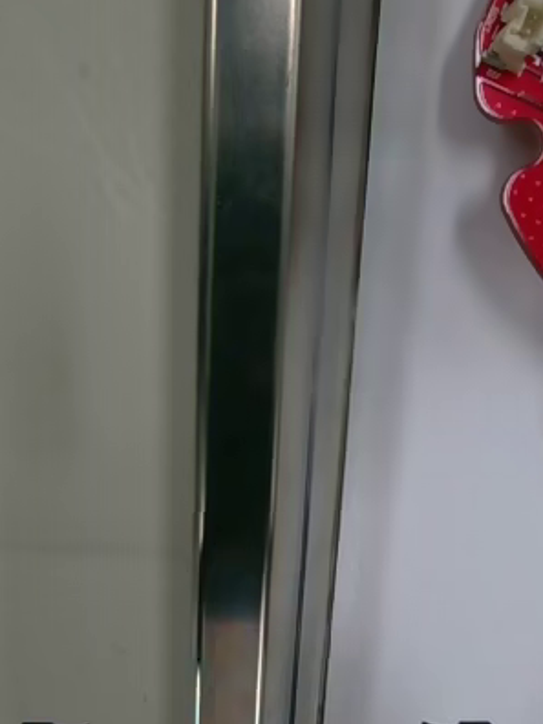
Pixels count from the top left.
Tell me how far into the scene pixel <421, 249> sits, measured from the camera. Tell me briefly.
Roughly 0.122m.
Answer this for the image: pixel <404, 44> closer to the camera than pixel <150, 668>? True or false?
True.
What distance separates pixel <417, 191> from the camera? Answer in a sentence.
It's about 0.119m away.
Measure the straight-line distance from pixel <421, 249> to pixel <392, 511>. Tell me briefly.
0.048m
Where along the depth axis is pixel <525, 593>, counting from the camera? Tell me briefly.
Maybe 0.138m.
